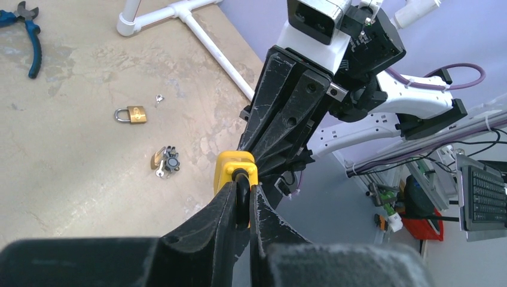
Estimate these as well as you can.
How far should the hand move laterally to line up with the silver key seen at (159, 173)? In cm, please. With respect to the gripper tips, the lateral displacement of the silver key seen at (159, 173) is 19.2 cm left.
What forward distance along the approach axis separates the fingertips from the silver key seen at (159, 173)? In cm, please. In the pointing direction, the distance still to close between the jaws and the silver key seen at (159, 173) is 22.7 cm.
